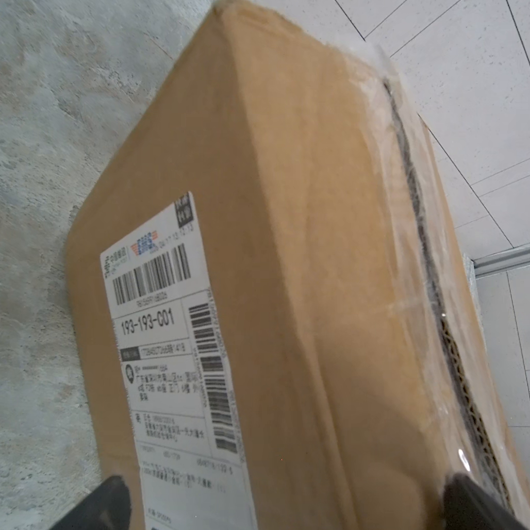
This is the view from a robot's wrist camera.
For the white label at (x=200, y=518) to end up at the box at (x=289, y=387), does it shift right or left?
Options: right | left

right

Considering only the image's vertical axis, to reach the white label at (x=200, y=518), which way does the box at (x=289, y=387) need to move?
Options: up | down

down

